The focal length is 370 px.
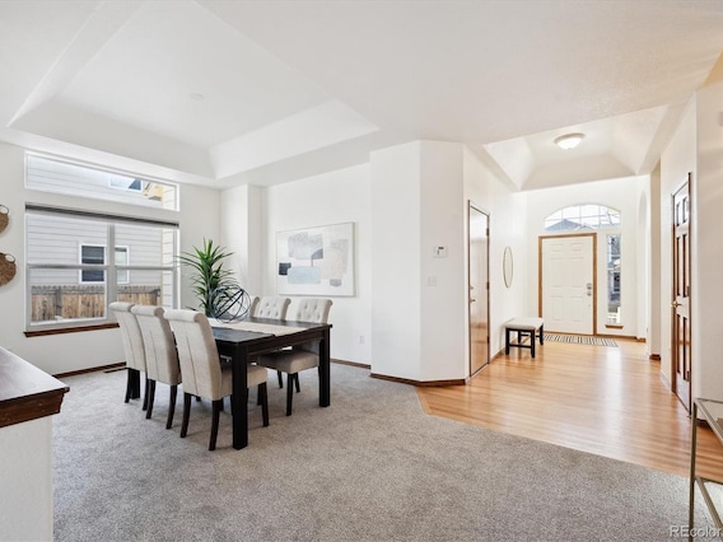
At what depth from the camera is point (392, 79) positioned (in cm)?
282

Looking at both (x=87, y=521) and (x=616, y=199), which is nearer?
(x=87, y=521)

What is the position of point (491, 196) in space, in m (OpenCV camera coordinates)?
(1.83, -1.05, 5.36)

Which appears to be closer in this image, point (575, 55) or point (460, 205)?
point (575, 55)

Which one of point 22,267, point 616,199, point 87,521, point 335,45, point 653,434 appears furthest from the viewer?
point 616,199

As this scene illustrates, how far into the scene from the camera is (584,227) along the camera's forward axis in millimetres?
7459

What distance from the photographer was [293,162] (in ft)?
15.2

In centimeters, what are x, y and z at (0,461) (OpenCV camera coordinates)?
(-89, 47, 87)

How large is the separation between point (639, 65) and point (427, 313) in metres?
2.63

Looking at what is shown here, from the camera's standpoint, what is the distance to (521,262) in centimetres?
722

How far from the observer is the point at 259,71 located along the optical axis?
3.23m

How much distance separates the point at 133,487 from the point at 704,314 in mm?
4131

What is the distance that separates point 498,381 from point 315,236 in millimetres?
2958

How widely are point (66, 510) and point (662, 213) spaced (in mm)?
5751

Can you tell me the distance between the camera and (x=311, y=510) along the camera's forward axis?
188 centimetres

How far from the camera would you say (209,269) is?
17.3 feet

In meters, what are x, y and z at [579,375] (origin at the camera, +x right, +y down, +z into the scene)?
(2.53, 1.22, 4.45)

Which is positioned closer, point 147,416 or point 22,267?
point 147,416

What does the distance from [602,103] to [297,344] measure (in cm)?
326

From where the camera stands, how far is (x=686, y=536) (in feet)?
5.81

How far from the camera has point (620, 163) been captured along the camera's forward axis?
5509 mm

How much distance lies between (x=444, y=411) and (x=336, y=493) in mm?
1530

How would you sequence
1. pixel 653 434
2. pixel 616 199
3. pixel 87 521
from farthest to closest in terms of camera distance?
pixel 616 199 → pixel 653 434 → pixel 87 521
